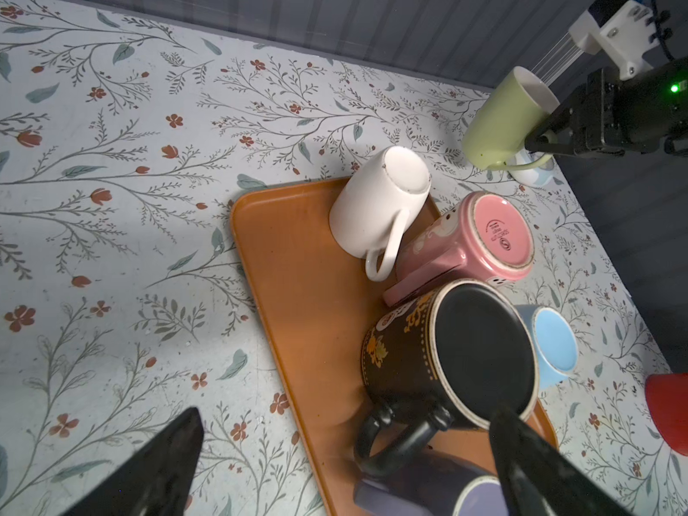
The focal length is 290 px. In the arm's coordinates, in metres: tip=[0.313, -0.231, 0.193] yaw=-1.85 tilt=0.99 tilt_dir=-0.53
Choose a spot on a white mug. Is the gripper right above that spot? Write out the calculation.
White mug: at (381, 199)
Spot straight below the gripper: (266, 422)
Gap right in the picture ≈ 0.069 m
Gap up in the picture ≈ 0.168 m
Picture right, in the arm's axes = (cos(yaw), sin(yaw)) = (cos(-1.85), sin(-1.85)) = (-0.276, -0.961)
Picture up, in the arm's axes = (-sin(yaw), cos(yaw)) = (0.961, -0.276)
Move = gap right × picture right + gap up × picture up = 0.069 × (-0.276, -0.961) + 0.168 × (0.961, -0.276) = (0.142, -0.113) m
Goal = tip + move = (0.313, -0.231) + (0.142, -0.113) = (0.455, -0.344) m
Length of the move = √(0.142² + (-0.113)²) = 0.181 m
Lined up (within 0.02 m)? 0.181 ≥ 0.02, so no
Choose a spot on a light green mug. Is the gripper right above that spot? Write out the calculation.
Light green mug: at (521, 102)
Spot straight below the gripper: (266, 422)
Gap right in the picture ≈ 0.239 m
Gap up in the picture ≈ 0.312 m
Picture right, in the arm's axes = (cos(yaw), sin(yaw)) = (cos(-1.85), sin(-1.85)) = (-0.276, -0.961)
Picture up, in the arm's axes = (-sin(yaw), cos(yaw)) = (0.961, -0.276)
Move = gap right × picture right + gap up × picture up = 0.239 × (-0.276, -0.961) + 0.312 × (0.961, -0.276) = (0.234, -0.316) m
Goal = tip + move = (0.313, -0.231) + (0.234, -0.316) = (0.547, -0.547) m
Length of the move = √(0.234² + (-0.316)²) = 0.393 m
Lined up (within 0.02 m)? 0.393 ≥ 0.02, so no
